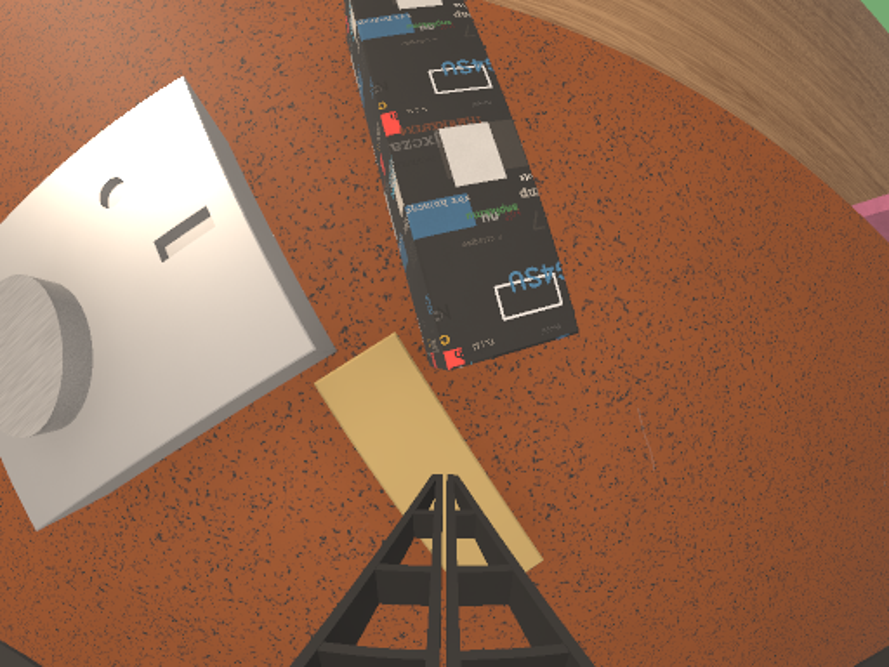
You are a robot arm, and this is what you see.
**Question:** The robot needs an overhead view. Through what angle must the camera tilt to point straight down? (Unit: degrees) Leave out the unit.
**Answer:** 9

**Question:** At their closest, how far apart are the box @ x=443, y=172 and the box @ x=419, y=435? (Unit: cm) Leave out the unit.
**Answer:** 0.5

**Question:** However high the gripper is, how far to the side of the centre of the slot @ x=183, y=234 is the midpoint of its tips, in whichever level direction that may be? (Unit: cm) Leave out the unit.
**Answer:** 10.4

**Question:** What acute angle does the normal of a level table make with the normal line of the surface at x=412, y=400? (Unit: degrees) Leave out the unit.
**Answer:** 0

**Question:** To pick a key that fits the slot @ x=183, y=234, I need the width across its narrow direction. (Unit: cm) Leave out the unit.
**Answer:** 0.8

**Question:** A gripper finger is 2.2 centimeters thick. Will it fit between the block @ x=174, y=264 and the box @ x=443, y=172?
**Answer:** yes

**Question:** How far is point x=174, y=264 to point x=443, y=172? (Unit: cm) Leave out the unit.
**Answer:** 8.3

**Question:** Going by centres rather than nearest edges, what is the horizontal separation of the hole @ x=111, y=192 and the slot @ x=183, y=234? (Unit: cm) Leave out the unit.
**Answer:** 3.4

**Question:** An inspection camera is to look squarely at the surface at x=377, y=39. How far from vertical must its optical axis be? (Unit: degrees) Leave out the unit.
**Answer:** 0

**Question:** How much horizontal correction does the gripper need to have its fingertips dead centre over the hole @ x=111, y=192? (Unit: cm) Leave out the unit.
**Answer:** 13.7

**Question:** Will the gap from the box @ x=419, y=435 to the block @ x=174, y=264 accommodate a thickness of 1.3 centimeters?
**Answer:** no

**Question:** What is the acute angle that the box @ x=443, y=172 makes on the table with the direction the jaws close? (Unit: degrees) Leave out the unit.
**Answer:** 74

